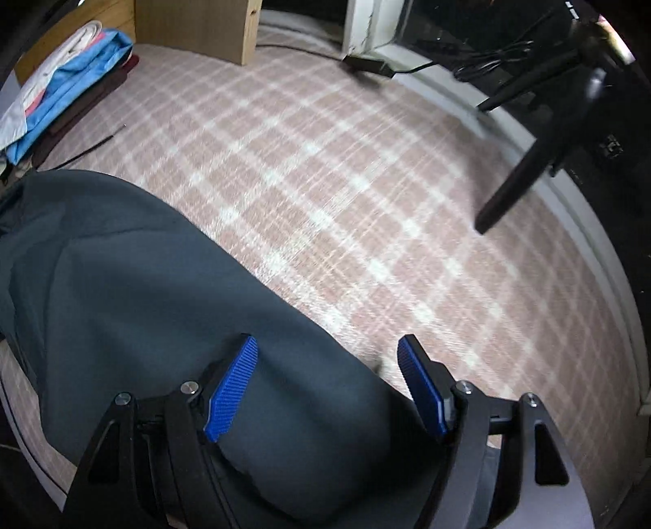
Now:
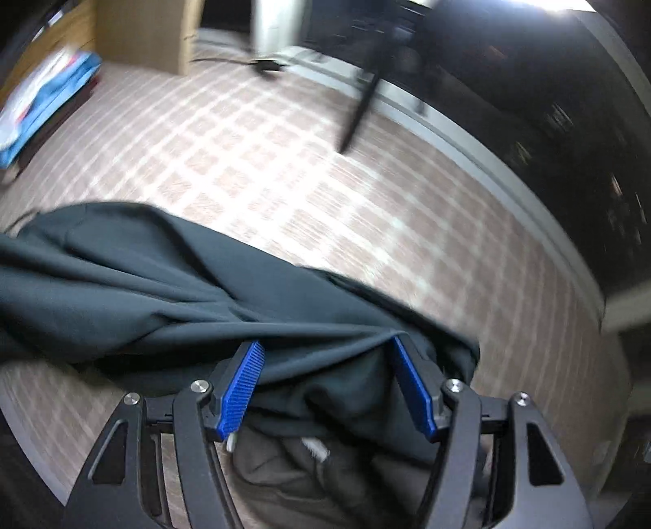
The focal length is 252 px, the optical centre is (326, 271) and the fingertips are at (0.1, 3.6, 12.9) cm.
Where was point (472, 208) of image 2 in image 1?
[586, 311]
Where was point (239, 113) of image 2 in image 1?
[330, 133]
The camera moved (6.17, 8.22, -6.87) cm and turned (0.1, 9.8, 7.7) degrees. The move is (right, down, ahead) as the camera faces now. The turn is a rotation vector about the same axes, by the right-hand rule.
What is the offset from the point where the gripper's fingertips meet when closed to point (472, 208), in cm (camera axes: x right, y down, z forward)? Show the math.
Match in image 1: (586, 311)
Lens distortion: too large to triangulate
Depth by eye ≈ 25.8 cm
Right of the camera ≈ 17.4 cm
Down from the camera ≈ -7.4 cm
From the fingertips = (right, down, depth) − fingertips = (17.4, -7.4, 25.8) − (0.1, 3.6, 12.9) = (17.3, -11.0, 12.9) cm
Between the fingers? no
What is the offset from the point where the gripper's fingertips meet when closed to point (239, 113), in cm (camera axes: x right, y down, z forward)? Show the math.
Match in image 1: (330, 133)
Lens distortion: too large to triangulate
Depth by eye ≈ 23.9 cm
Right of the camera ≈ -10.1 cm
Down from the camera ≈ -18.4 cm
From the fingertips = (right, down, depth) − fingertips = (-10.1, -18.4, 23.9) − (0.1, 3.6, 12.9) = (-10.2, -22.0, 11.0) cm
Between the fingers? no
